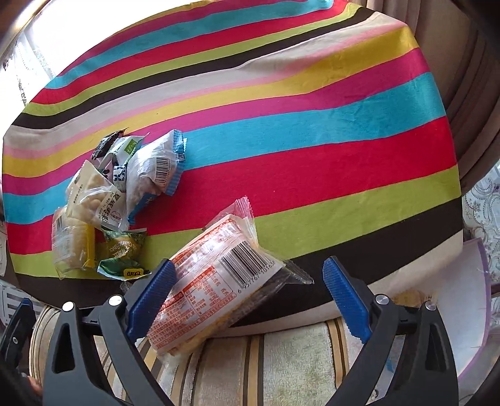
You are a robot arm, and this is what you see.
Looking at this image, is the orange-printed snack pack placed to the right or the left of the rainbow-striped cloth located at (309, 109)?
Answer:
left
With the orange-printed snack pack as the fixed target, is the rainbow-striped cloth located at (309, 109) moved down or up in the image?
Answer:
down
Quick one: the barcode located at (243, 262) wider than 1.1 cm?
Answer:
yes
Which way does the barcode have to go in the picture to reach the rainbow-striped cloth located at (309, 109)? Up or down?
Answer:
up
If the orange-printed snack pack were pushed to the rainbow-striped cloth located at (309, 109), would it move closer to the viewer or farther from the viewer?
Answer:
farther
